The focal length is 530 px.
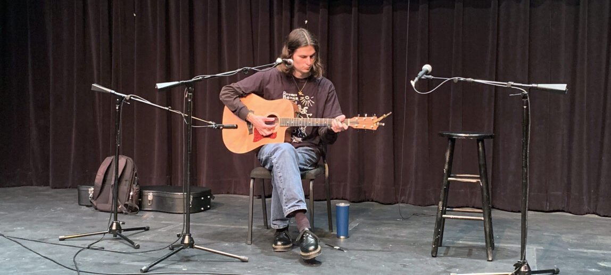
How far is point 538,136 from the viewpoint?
430 cm

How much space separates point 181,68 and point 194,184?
1137 millimetres

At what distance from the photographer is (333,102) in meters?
3.54

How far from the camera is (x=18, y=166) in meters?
5.64

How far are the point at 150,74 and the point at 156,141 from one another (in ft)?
2.24

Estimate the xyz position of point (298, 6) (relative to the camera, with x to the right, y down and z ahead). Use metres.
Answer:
(-0.07, -1.20, 4.84)

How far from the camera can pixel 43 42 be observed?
18.4 ft

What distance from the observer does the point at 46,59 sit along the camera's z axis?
18.4 ft

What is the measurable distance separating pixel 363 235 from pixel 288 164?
0.79 m

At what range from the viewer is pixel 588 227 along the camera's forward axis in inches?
149

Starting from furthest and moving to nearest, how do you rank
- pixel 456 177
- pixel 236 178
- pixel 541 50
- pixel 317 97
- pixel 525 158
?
1. pixel 236 178
2. pixel 541 50
3. pixel 317 97
4. pixel 456 177
5. pixel 525 158

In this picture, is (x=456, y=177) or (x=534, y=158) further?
(x=534, y=158)

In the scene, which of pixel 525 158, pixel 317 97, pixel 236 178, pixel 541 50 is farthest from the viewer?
pixel 236 178

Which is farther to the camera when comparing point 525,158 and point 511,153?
point 511,153

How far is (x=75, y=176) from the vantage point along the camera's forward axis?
17.9 ft

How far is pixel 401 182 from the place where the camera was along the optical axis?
4.66m

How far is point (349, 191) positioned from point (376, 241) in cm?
144

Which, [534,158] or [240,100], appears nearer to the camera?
[240,100]

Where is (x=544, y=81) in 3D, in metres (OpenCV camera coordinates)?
(1.94, -0.46, 4.29)

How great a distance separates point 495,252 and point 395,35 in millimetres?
2262

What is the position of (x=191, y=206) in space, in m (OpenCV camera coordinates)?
(-0.90, 0.55, 4.20)

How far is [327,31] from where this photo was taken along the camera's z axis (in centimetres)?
479

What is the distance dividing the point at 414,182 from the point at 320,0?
183 cm
